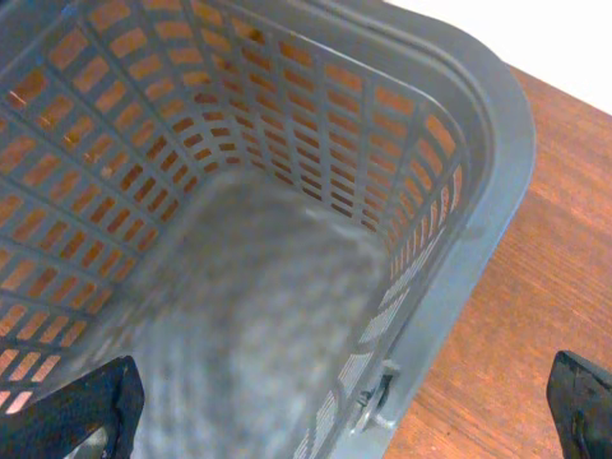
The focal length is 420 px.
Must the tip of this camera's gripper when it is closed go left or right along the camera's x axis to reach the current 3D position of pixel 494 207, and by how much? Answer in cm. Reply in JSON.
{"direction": "right", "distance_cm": 6.9}

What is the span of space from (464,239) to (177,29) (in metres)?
0.294

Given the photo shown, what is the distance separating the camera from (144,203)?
419mm

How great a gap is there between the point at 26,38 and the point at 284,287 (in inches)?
11.02

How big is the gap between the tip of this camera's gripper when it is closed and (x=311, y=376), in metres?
0.319

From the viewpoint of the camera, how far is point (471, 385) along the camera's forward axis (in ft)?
1.295

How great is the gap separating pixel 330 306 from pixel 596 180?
344 mm

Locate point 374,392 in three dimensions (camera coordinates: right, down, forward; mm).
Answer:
(25, 59, 148)

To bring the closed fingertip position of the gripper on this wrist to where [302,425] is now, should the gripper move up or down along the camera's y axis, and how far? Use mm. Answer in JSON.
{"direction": "down", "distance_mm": 146}

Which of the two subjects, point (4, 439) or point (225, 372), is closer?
point (4, 439)

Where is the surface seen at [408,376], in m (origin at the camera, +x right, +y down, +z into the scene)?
(0.037, 0.054, 0.147)

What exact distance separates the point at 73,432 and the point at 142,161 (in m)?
0.342

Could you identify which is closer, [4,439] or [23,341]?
[4,439]

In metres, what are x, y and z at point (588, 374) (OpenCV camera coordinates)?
(0.055, 0.028, 0.074)

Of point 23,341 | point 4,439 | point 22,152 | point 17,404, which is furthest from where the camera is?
point 17,404

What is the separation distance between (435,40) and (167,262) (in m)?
0.349

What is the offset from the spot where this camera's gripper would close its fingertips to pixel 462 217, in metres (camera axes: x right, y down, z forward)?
(0.056, -0.039, 0.073)

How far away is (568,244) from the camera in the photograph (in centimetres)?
42.9

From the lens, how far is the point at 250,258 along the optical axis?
17.47 inches

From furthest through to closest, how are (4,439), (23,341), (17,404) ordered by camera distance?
1. (17,404)
2. (23,341)
3. (4,439)

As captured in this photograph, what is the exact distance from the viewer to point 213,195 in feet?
1.554

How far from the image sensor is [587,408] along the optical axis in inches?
2.85

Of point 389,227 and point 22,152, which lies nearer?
point 22,152

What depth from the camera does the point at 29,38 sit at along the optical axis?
253mm

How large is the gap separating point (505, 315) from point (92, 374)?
416 mm

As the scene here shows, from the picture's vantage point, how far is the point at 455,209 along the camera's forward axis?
0.181 metres

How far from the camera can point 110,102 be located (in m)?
0.351
